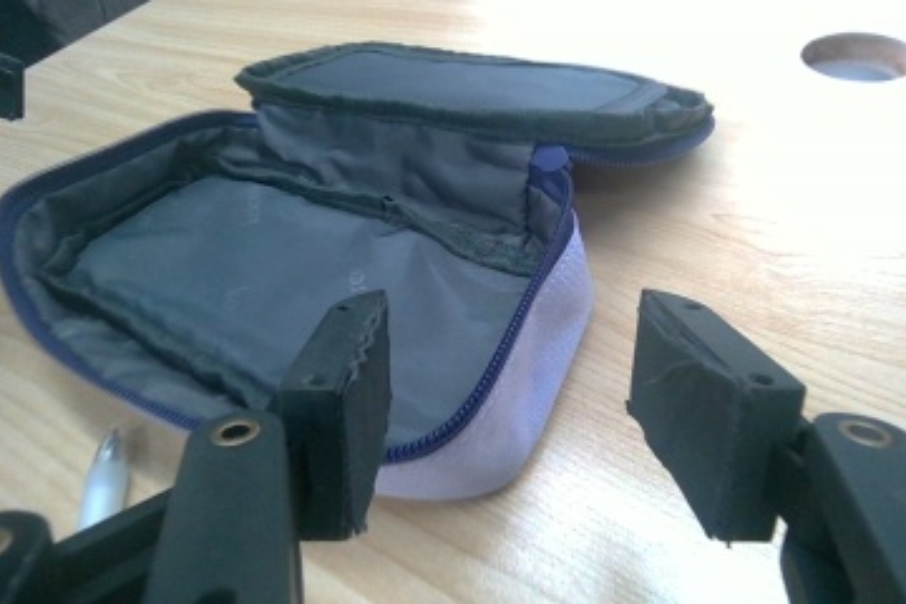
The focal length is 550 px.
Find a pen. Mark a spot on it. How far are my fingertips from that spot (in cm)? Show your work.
Where the fingertips would meet: at (510, 333), depth ≈ 11.2 cm
Pen: at (106, 476), depth ≈ 16.7 cm
Ahead = object depth - fingertip depth = 16.7 - 11.2 = 5.5 cm
Right of the fingertips ≈ -12.0 cm
Down from the fingertips ≈ 4.8 cm
Straight-line distance = sqrt(ahead^2 + right^2 + down^2) = sqrt(5.5^2 + (-12.0)^2 + 4.8^2) = 14.0 cm
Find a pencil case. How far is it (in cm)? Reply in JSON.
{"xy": [184, 245], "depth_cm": 23.2}
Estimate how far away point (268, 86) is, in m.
0.257
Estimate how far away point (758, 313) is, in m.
0.178
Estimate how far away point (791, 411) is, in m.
0.069
